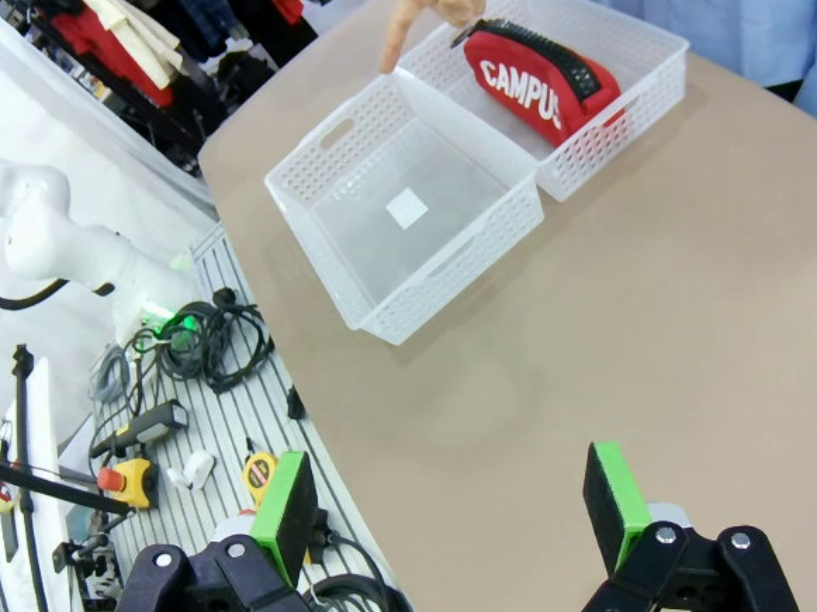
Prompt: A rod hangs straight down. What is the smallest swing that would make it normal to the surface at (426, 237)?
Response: roughly 1 degree

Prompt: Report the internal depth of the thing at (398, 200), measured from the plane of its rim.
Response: roughly 73 mm

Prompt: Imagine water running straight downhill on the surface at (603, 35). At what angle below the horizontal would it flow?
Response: roughly 78 degrees

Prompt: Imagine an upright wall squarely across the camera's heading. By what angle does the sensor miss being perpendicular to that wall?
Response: roughly 39 degrees

